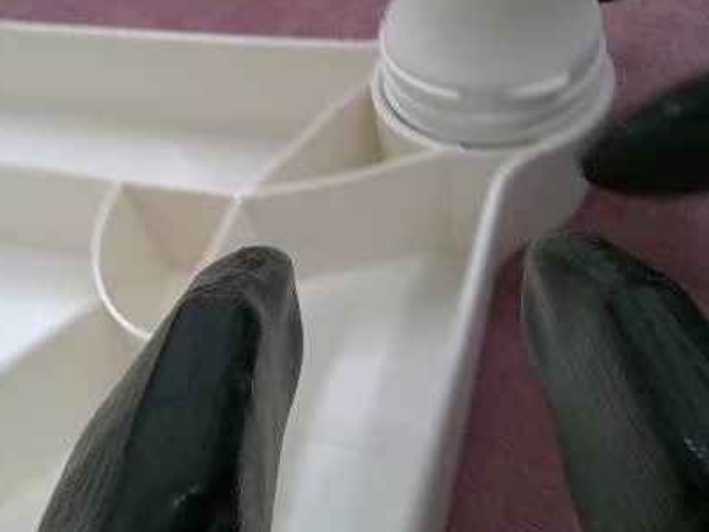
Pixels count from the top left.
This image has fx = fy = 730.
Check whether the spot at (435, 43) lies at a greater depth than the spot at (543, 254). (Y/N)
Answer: Y
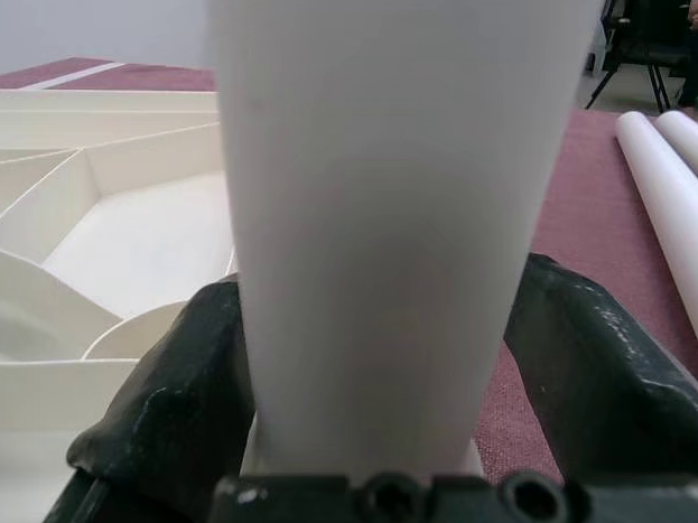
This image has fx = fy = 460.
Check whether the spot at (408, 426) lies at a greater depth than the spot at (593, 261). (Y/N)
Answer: N
